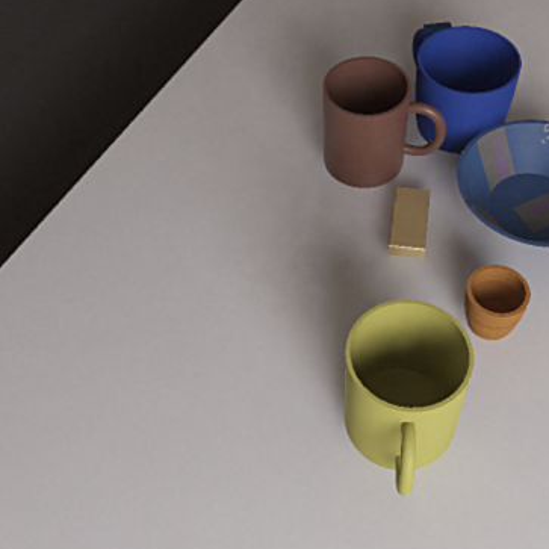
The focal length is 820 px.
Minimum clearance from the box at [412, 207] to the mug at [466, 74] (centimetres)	6 centimetres
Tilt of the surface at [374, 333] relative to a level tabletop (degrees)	90°
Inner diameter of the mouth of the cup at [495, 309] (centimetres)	4 centimetres
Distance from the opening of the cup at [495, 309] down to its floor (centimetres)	4 centimetres
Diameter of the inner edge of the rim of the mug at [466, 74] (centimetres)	9 centimetres
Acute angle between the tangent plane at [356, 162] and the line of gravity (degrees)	0°
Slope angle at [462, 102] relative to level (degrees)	90°
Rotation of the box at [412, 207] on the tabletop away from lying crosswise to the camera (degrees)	80°
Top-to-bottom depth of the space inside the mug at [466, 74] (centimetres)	8 centimetres
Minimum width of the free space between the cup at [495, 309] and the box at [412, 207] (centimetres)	6 centimetres
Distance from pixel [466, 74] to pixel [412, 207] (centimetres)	18 centimetres
